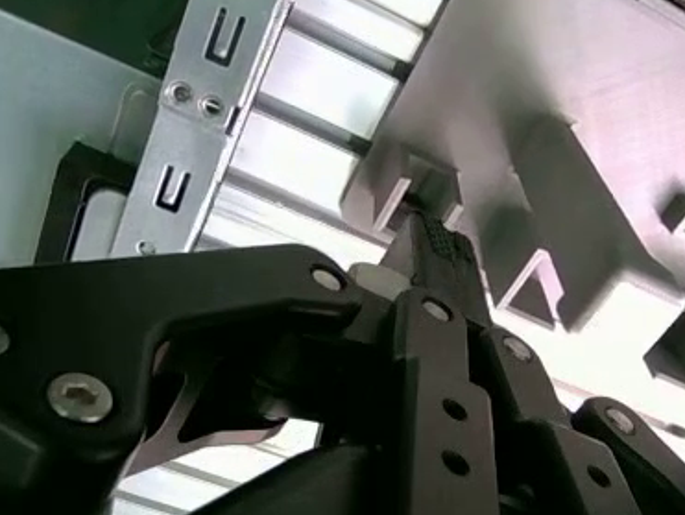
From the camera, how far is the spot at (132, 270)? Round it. 10 centimetres
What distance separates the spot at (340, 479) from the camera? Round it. 8 centimetres
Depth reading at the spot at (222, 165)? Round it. 17 centimetres
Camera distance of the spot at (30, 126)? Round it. 18 centimetres
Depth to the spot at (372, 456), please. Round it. 9 centimetres
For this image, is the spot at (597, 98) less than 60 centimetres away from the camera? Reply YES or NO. YES
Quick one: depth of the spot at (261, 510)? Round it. 7 centimetres
